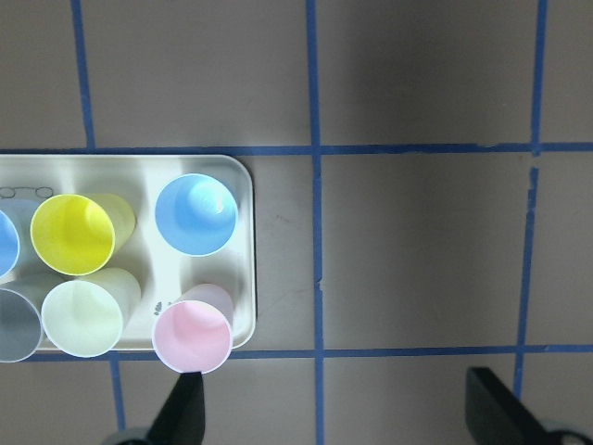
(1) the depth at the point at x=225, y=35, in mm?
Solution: 439 mm
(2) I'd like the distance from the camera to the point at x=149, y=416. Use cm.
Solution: 51.8 cm
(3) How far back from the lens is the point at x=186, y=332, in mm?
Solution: 432 mm
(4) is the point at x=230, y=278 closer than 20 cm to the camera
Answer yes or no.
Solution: no
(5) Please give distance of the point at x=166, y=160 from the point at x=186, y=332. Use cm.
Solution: 17.9 cm
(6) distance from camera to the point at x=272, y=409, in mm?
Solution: 521 mm
